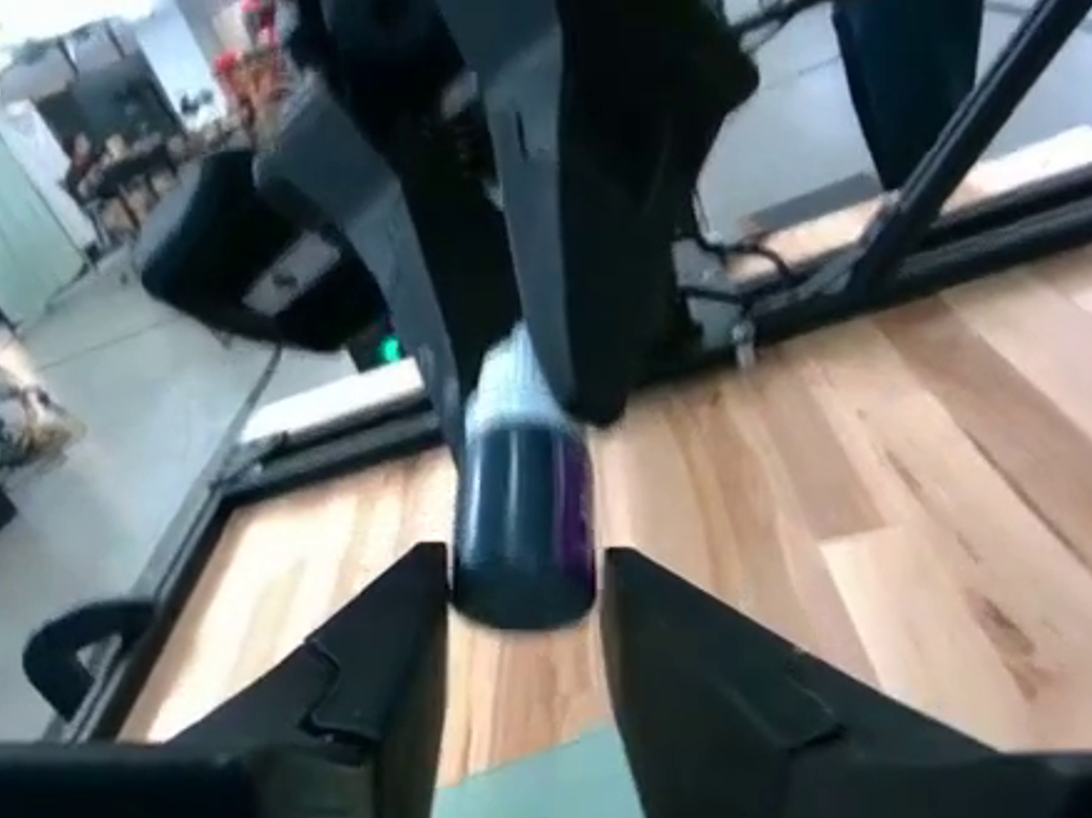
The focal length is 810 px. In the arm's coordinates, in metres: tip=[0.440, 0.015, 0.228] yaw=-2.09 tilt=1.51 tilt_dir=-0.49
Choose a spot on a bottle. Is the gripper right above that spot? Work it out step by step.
Bottle: pixel (523, 500)
Where the gripper would land: (539, 588)
Error right in the picture: about 0.003 m
Error up in the picture: about -0.004 m
Picture right, in the arm's axes = (cos(yaw), sin(yaw)) = (cos(-2.09), sin(-2.09)) = (-0.496, -0.868)
Picture up, in the arm's axes = (-sin(yaw), cos(yaw)) = (0.868, -0.496)
Move = error right * picture right + error up * picture up = 0.003 * (-0.496, -0.868) + (-0.004) * (0.868, -0.496) = (-0.005, -0.001) m
Goal = tip + move = (0.440, 0.015) + (-0.005, -0.001) = (0.435, 0.014) m
Distance to move = sqrt((-0.005)^2 + (-0.001)^2) = 0.005 m
Lined up (within 0.02 m)? 0.005 < 0.02, so yes
